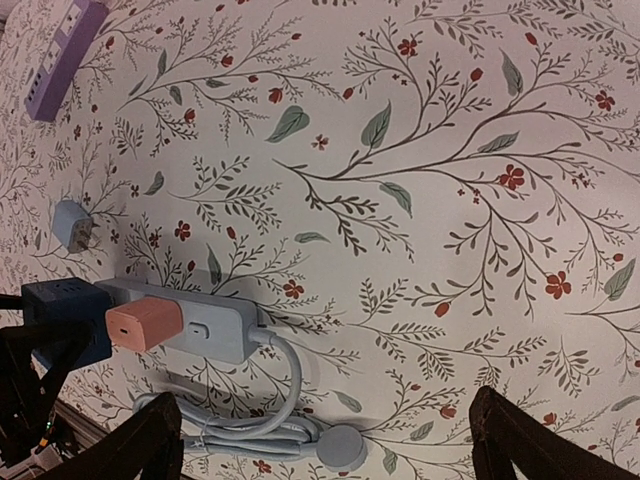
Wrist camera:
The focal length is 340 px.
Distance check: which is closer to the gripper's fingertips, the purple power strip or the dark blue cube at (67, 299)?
dark blue cube

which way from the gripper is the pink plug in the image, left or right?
left

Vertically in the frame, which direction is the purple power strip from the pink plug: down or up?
up

